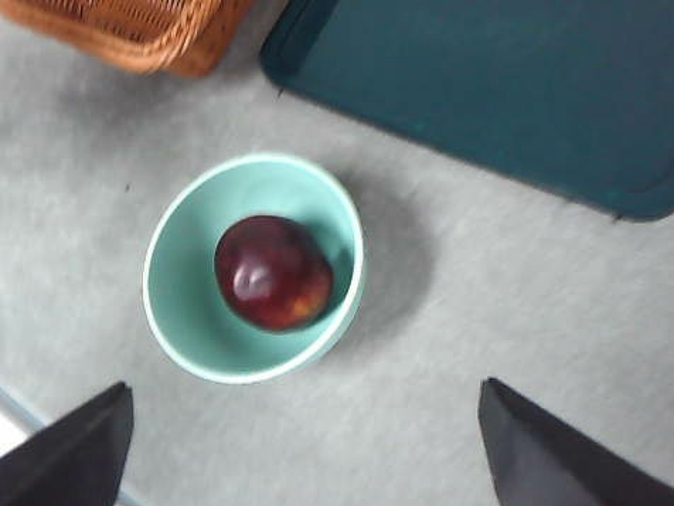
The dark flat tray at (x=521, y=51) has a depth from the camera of 366 mm.
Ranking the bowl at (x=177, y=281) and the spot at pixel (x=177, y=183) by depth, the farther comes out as the spot at pixel (x=177, y=183).
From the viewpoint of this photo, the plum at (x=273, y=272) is 312 mm away.
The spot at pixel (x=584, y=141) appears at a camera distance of 338 mm.
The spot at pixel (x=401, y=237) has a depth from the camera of 356 mm.
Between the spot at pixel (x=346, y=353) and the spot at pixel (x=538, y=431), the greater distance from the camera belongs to the spot at pixel (x=346, y=353).
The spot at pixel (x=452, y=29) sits 385 mm from the camera.
